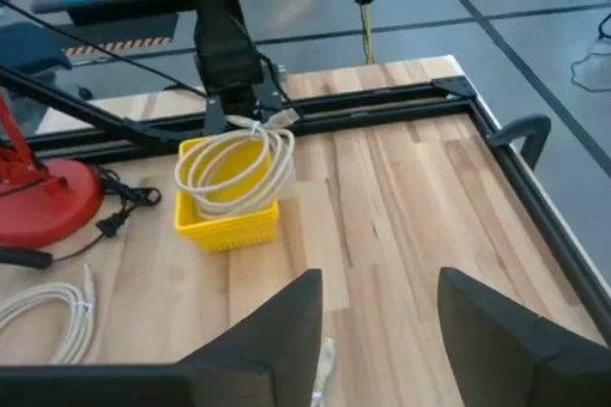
Question: How far must I translate sideways so my jaws align with the yellow bin at (233, 232)?
(1) right by 14.4 centimeters (2) left by 14.4 centimeters
Answer: 2

